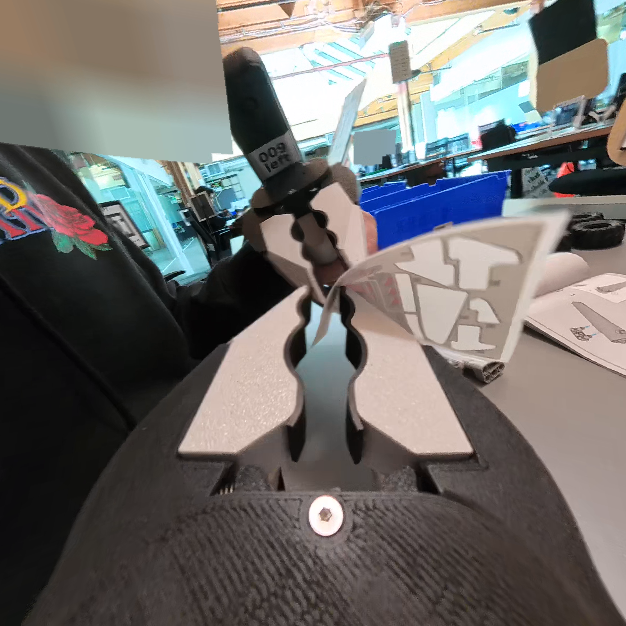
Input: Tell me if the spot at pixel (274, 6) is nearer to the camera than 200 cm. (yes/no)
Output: No
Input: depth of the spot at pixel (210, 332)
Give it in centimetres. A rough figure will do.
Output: Approximately 34 cm
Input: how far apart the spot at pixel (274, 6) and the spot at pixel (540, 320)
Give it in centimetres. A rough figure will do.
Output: Approximately 597 cm
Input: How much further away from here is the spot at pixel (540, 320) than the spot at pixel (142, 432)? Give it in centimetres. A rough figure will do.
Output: Approximately 18 cm
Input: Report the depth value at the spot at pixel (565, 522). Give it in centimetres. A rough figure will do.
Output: Approximately 5 cm
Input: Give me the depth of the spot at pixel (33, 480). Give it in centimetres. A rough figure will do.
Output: Approximately 13 cm
